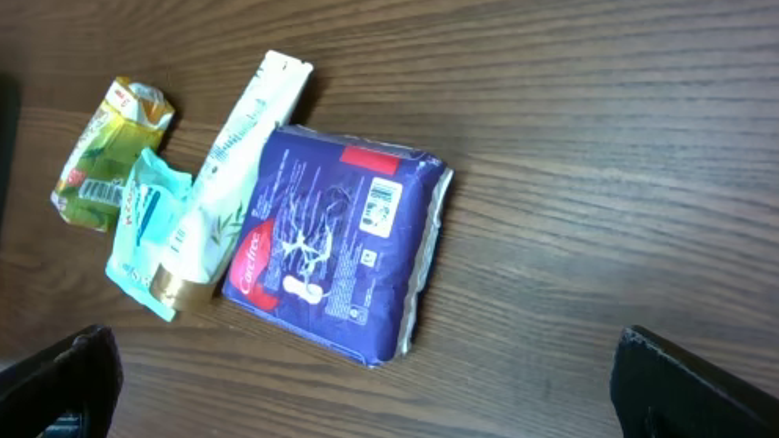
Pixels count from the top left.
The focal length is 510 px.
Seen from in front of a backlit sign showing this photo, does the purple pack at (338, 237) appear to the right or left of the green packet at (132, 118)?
right
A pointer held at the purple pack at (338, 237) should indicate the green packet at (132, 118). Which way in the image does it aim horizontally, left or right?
left
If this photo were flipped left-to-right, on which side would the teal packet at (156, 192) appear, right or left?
right
